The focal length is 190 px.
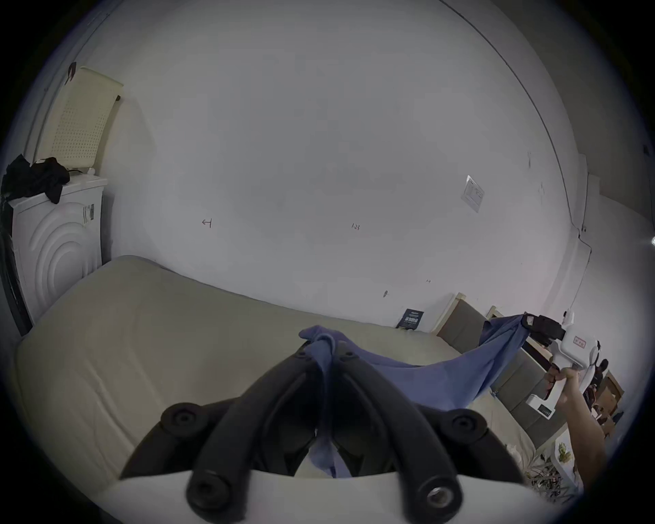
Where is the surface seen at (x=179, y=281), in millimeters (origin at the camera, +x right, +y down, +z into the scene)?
(-642, 83, 676)

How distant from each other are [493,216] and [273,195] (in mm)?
1457

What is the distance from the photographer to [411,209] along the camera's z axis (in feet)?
2.916

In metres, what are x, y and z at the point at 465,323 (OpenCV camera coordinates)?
(0.893, 0.396, 1.010)

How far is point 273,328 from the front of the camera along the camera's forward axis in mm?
702

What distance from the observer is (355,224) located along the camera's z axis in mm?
856

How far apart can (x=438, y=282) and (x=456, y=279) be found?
0.596 feet

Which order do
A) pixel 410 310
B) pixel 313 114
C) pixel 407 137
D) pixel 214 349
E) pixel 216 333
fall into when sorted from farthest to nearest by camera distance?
pixel 410 310, pixel 407 137, pixel 313 114, pixel 216 333, pixel 214 349

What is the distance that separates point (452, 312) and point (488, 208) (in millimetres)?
776

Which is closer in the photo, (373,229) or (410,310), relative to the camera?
(373,229)

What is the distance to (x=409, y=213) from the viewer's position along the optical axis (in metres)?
0.892

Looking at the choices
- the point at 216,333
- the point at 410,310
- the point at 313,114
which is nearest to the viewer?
the point at 216,333

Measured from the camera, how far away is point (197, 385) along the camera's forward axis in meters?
0.347

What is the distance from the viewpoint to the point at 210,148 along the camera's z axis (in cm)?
60.3

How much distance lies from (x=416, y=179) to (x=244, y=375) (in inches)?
41.75

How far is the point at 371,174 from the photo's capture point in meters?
0.786

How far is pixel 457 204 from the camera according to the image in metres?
0.939

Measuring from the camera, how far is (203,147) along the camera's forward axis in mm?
591

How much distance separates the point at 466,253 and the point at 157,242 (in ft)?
5.836

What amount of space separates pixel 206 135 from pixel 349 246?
80.4cm

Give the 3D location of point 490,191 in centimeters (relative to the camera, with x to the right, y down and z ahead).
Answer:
(111.8, -49.0, 96.1)

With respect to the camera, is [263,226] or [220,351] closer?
[220,351]

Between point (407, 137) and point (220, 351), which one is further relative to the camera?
point (407, 137)
